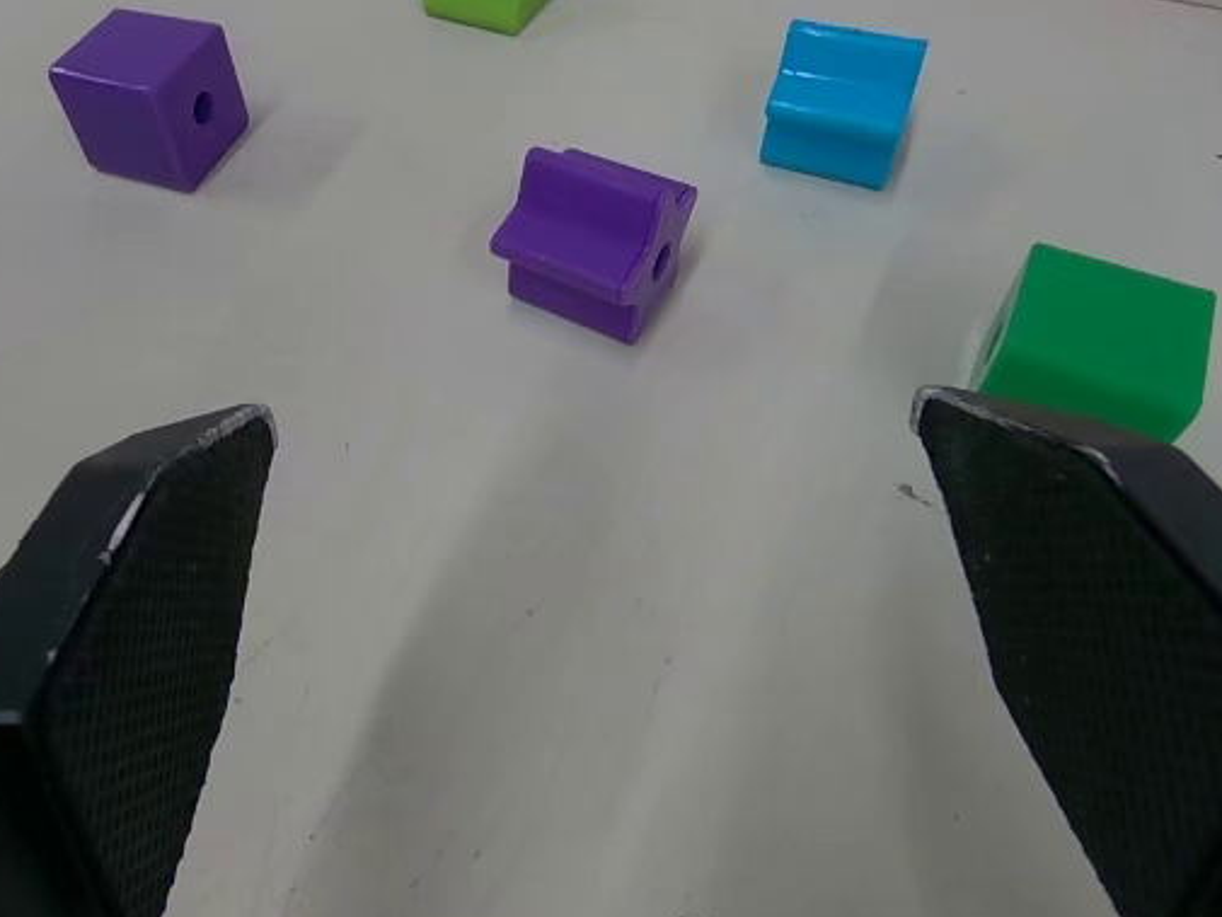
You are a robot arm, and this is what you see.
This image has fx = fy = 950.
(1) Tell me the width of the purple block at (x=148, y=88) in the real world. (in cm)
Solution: The physical width of the purple block at (x=148, y=88) comes out to 4.4 cm.
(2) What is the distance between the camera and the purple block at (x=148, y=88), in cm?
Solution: The purple block at (x=148, y=88) appears at a camera distance of 19.7 cm.
